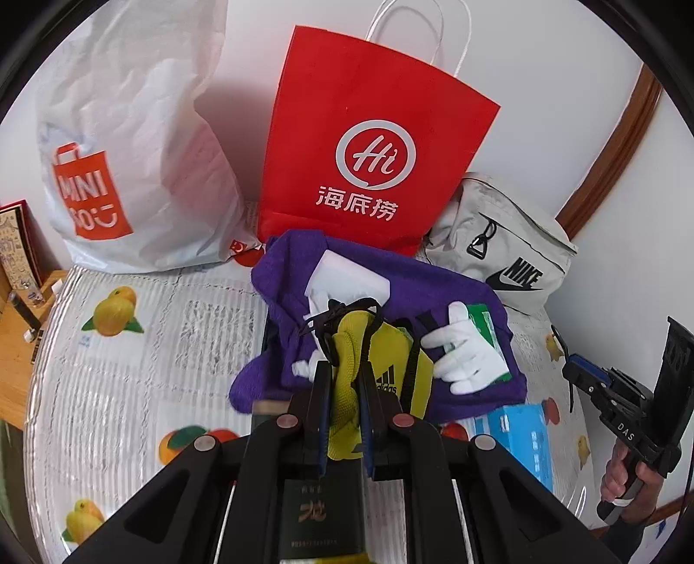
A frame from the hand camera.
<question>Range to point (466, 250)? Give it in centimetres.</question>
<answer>Around 37.4 cm</answer>
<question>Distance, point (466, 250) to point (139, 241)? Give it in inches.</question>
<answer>Around 16.6 in</answer>
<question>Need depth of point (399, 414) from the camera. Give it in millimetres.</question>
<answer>Around 81 mm</answer>
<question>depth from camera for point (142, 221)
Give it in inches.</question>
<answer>Around 6.9 in</answer>
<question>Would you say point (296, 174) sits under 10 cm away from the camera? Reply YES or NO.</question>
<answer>NO</answer>
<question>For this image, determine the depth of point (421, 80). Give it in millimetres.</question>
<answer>Around 179 mm</answer>
